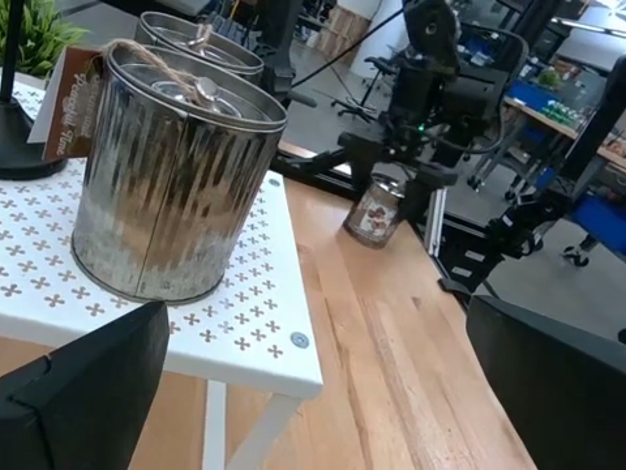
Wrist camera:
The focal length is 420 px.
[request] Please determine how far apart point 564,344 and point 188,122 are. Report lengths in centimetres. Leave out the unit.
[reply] 12.3
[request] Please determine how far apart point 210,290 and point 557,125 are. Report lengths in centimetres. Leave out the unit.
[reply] 431.8
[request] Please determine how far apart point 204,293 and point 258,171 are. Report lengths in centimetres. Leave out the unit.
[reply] 6.7
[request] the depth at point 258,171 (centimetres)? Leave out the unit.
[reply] 17.2
